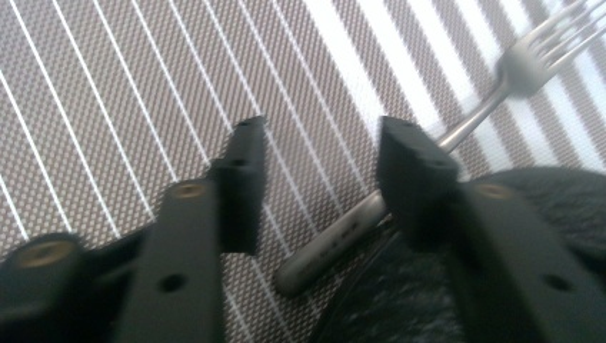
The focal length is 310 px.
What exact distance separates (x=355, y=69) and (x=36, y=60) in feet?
0.390

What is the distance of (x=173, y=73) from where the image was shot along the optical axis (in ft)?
0.386

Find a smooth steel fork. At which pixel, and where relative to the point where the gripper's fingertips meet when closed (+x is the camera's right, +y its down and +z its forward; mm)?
(465,129), offset (66, -14, 26)

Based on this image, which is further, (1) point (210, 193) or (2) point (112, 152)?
(2) point (112, 152)

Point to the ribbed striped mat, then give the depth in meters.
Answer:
[107, 93], 0.113 meters

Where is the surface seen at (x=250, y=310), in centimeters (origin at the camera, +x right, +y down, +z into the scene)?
(-1.9, 5.0, 11.2)

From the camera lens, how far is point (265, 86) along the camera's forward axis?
123 millimetres

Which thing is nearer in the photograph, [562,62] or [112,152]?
[112,152]

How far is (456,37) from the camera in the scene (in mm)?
139

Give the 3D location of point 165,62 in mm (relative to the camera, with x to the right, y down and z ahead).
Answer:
(-53, -42, 118)

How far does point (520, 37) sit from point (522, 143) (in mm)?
51

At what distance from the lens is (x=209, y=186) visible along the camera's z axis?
0.077 meters

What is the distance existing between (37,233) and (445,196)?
129 millimetres

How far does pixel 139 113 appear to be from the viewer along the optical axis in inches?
4.48

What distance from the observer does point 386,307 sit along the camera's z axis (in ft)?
0.340

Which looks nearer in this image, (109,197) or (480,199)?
(480,199)

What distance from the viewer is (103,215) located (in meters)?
0.108

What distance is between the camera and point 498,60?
0.141 meters
